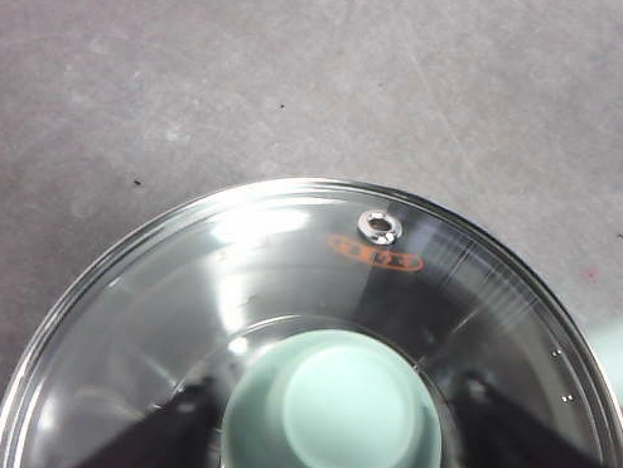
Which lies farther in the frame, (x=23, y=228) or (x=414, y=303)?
(x=23, y=228)

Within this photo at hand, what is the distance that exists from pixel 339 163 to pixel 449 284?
0.630ft

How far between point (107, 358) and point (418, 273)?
0.10 metres

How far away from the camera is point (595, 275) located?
1.097 ft

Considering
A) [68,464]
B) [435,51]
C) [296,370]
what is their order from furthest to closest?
[435,51] > [68,464] > [296,370]

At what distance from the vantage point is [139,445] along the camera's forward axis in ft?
0.30

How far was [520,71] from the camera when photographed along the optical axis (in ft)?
1.33

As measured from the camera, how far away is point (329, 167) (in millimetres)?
356

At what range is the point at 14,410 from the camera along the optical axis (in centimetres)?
14.6

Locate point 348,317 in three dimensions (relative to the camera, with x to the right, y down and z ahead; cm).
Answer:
(1.2, 2.8, 18.8)

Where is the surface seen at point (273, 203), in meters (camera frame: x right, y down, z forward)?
(-0.012, -0.009, 0.177)

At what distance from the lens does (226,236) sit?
17.6 centimetres

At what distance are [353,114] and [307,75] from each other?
0.04 m

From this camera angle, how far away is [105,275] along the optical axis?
0.537ft

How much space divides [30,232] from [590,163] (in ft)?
1.12

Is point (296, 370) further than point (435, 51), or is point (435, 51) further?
point (435, 51)

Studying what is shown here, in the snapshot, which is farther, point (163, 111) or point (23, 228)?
point (163, 111)

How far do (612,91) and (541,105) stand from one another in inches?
2.25

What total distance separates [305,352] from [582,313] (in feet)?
0.86

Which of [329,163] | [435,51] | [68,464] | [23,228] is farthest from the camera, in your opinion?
[435,51]

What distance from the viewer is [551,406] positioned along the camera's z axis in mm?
163

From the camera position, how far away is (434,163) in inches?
14.31

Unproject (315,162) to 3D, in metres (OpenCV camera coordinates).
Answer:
(0.003, -0.045, 0.357)
